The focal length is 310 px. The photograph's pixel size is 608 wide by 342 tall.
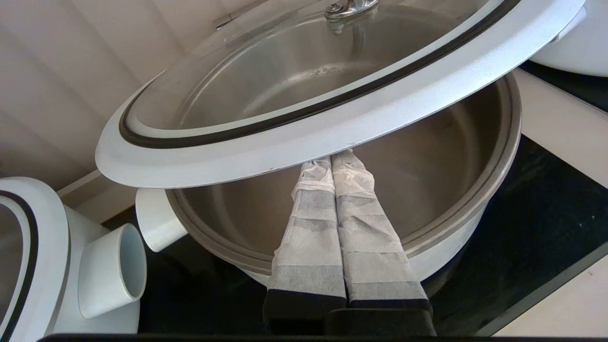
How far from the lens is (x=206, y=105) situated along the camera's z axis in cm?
33.7

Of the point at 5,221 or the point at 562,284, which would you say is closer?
the point at 562,284

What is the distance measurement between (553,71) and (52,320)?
1.916 feet

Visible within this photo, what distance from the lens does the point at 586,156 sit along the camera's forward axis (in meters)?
0.33

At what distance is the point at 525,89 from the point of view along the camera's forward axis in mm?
391

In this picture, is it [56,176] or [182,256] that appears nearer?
[182,256]

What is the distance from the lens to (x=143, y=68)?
42.5cm

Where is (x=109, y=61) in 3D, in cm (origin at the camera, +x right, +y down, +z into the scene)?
(-25.7, -14.8, 40.1)

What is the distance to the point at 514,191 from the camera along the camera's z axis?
12.74 inches

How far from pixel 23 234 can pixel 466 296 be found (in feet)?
1.32

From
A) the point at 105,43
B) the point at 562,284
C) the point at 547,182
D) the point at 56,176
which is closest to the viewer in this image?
the point at 562,284

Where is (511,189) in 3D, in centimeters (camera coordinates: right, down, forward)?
(21.8, 1.7, 32.5)

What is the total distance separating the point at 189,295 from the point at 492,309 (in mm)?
301

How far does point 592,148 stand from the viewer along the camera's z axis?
33.2 centimetres

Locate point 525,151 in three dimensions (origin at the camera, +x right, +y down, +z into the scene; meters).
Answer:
(0.246, -0.025, 0.344)

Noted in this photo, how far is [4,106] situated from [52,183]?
0.13 metres

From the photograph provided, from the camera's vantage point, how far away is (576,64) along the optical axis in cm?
35.5

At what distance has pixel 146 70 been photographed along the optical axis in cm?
42.8

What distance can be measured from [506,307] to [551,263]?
0.06 m

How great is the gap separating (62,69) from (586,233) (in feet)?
1.99

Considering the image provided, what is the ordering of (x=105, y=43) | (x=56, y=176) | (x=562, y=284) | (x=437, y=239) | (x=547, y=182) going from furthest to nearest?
(x=56, y=176)
(x=105, y=43)
(x=547, y=182)
(x=562, y=284)
(x=437, y=239)

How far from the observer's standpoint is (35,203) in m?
0.30

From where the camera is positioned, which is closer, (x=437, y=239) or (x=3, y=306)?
(x=437, y=239)
